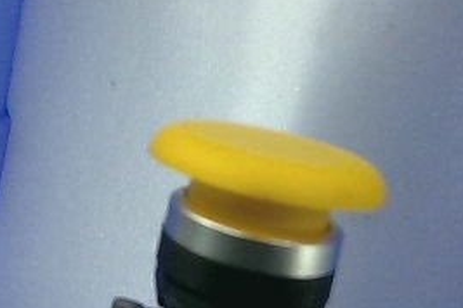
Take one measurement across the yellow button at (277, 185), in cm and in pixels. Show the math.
True size: about 3.6 cm
Opposite edges: (165, 163), (379, 206)
Size in the image = sqrt((379 - 165)^2 + (206 - 163)^2) = 218 px
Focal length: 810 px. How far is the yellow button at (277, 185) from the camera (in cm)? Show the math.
Depth = focal length * true size / size in the image = 810 * 3.6 / 218 = 13.4 cm
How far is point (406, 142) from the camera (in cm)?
25.7
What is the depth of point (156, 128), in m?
0.26
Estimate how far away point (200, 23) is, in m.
0.26
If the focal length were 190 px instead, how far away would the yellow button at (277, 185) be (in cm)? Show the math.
Depth = focal length * true size / size in the image = 190 * 3.6 / 218 = 3.1 cm
